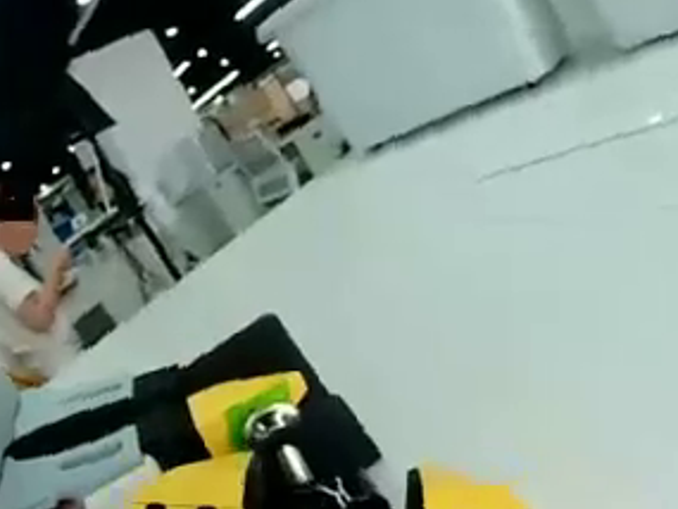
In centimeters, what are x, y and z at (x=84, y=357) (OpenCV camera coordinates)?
(-31.6, 13.3, 55.8)

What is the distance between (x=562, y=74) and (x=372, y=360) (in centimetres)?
56.0

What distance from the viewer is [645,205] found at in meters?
0.213

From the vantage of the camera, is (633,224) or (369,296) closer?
(633,224)

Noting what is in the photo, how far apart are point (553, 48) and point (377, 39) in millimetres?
259

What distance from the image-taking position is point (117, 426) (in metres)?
0.180

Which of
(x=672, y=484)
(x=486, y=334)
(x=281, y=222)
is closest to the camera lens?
(x=672, y=484)

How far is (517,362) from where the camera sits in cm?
17.3

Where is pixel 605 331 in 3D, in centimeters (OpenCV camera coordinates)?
(9.4, 2.9, 15.9)

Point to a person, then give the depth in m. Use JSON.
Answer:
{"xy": [10, 296], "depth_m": 1.307}

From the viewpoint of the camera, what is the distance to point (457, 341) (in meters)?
0.208

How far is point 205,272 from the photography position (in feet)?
2.122

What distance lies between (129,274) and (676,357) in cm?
205.4

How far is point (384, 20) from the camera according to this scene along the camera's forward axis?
0.650 metres

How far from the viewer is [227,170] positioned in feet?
11.967

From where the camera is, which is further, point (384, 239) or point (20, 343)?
point (20, 343)

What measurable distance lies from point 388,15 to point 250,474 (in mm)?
668

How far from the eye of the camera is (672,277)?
0.521ft
